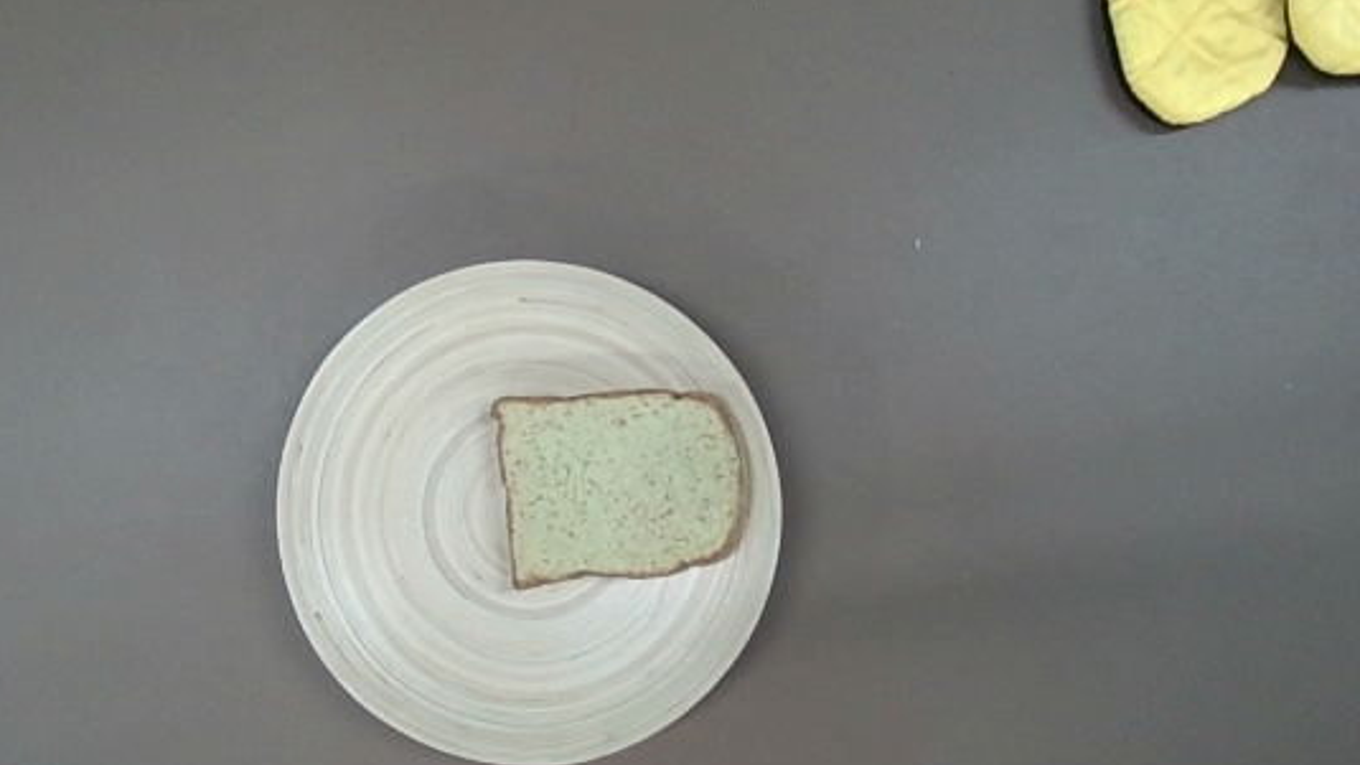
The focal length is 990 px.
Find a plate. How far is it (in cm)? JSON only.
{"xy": [560, 674], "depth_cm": 60.9}
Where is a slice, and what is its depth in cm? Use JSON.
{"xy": [629, 484], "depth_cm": 57.6}
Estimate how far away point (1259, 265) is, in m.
0.587
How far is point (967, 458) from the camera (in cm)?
60.6
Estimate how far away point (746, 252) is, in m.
0.603
